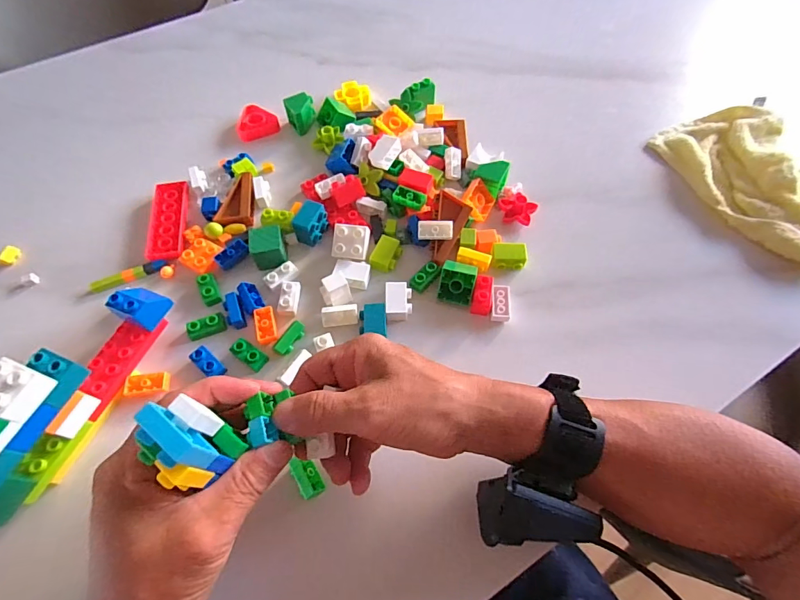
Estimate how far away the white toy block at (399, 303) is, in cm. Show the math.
Edges: (398, 281), (398, 321)
Physical span ~ 3.6 cm
Span in pixels = 321 - 281 = 40 px
Focal length ~ 420 px
Distance = focal length * physical span / span in pixels = 420 * 3.6 / 40 = 37.8 cm
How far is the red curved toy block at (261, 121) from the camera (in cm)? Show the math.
Edges: (236, 125), (281, 125)
Physical span ~ 5.4 cm
Span in pixels = 281 - 236 = 45 px
Distance = focal length * physical span / span in pixels = 420 * 5.4 / 45 = 50.4 cm
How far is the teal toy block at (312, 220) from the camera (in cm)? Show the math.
Edges: (310, 200), (310, 246)
Physical span ~ 4.5 cm
Span in pixels = 246 - 200 = 46 px
Distance = focal length * physical span / span in pixels = 420 * 4.5 / 46 = 41.1 cm
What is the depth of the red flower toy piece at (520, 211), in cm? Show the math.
Edges: (497, 205), (537, 205)
Physical span ~ 4.1 cm
Span in pixels = 537 - 497 = 40 px
Distance = focal length * physical span / span in pixels = 420 * 4.1 / 40 = 43.0 cm
